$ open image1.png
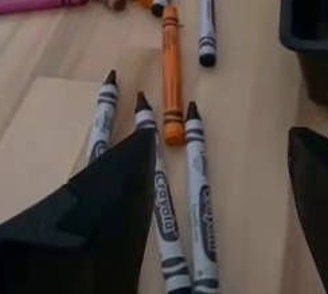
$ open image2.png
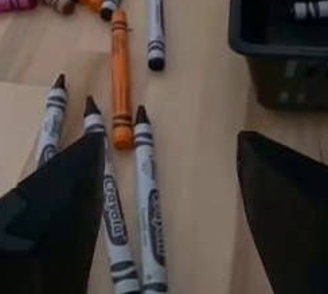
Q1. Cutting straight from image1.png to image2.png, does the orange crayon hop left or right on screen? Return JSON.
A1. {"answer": "left"}

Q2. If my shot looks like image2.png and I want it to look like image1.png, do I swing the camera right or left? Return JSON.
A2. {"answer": "left"}

